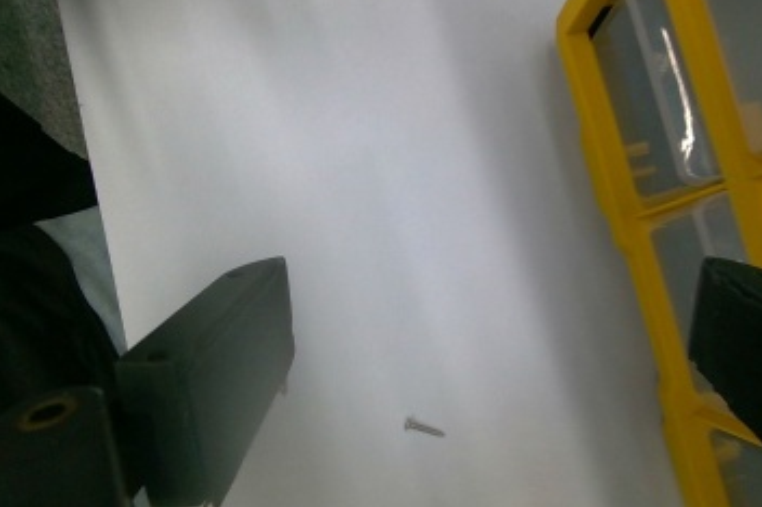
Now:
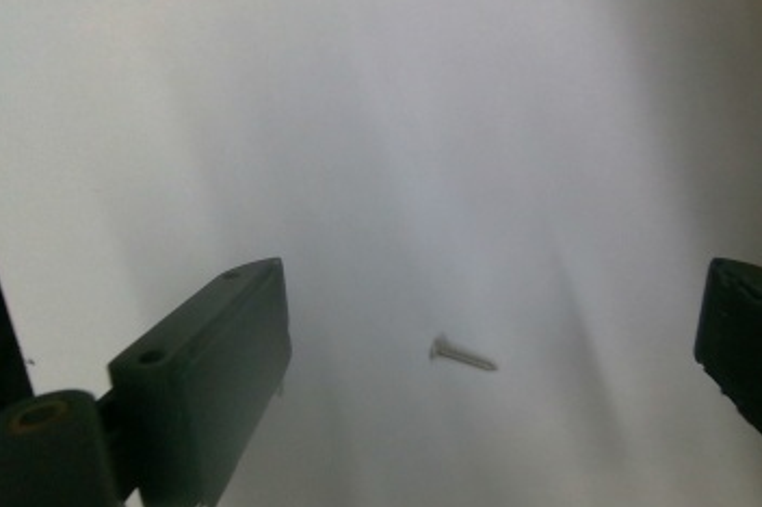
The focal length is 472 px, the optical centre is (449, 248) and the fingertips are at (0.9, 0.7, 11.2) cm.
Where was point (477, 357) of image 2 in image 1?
[433, 427]
